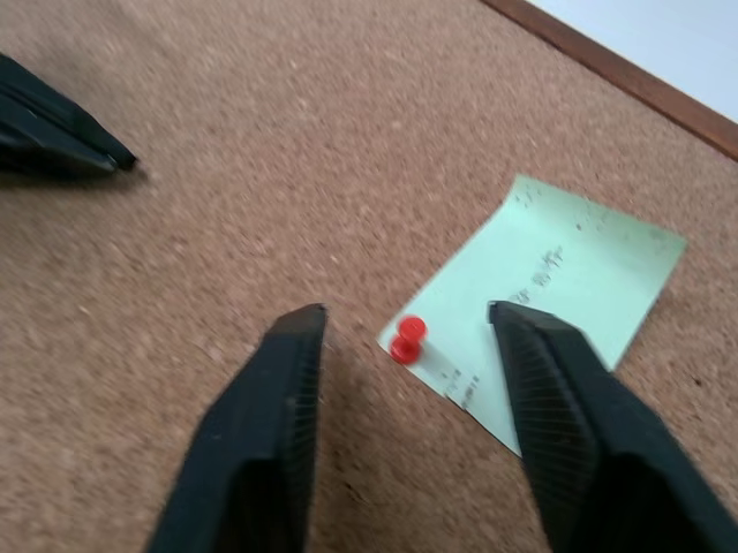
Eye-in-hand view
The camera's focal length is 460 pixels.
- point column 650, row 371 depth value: 11.7 cm
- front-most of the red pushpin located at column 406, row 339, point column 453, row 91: The red pushpin located at column 406, row 339
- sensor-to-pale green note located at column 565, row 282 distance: 13.0 cm
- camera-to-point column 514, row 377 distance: 10.2 cm
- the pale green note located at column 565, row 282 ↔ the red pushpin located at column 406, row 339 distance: 5.6 cm
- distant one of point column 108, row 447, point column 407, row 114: Point column 407, row 114
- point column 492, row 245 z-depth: 13.6 cm
